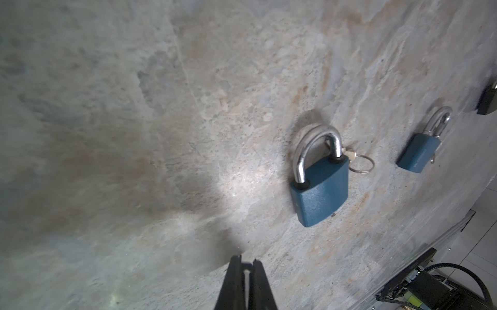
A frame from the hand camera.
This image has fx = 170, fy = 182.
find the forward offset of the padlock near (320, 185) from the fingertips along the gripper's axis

Approximately 3.5 centimeters.

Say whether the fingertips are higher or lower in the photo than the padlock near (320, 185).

Lower.

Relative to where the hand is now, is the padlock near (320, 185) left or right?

Right.

